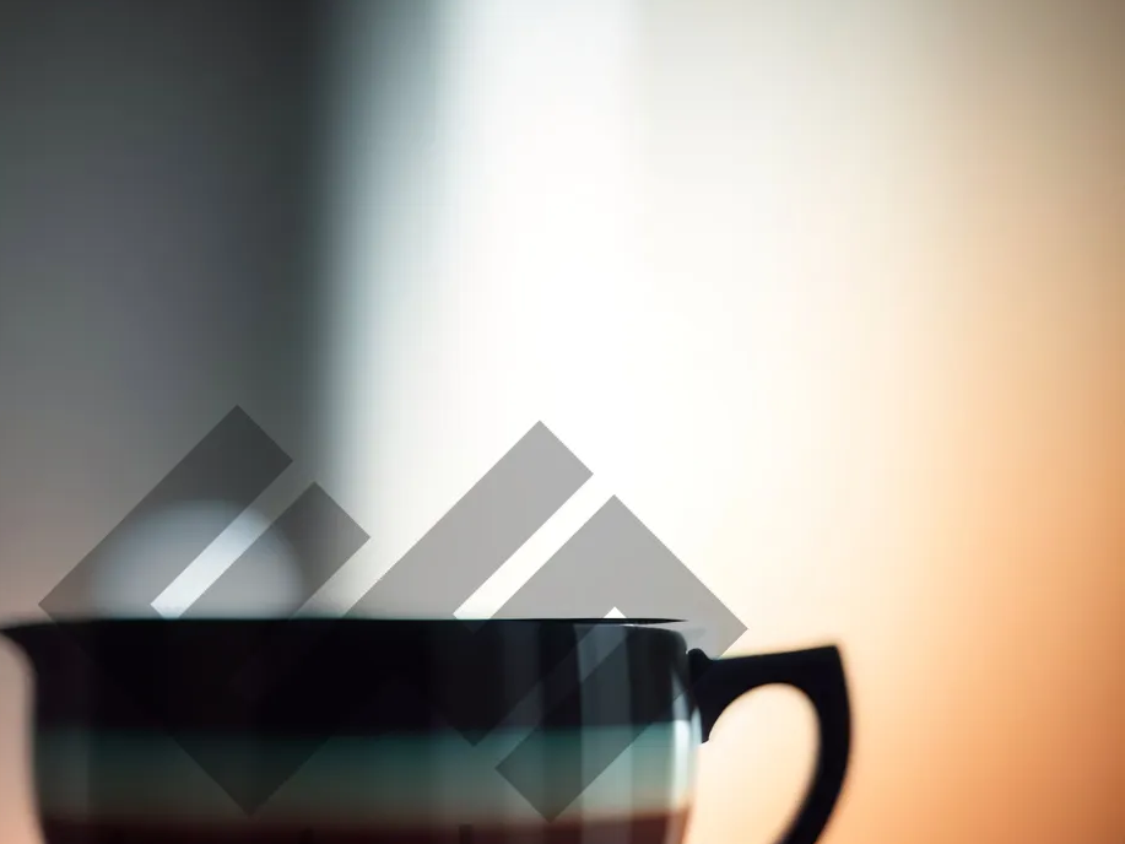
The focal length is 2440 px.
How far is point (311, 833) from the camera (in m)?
0.359
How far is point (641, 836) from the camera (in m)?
0.374
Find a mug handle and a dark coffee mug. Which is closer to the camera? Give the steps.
Mug handle: at (813, 805), depth ~ 39.8 cm
Dark coffee mug: at (387, 822), depth ~ 35.9 cm
Depths: 35.9 < 39.8
Answer: dark coffee mug
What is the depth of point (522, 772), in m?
0.362
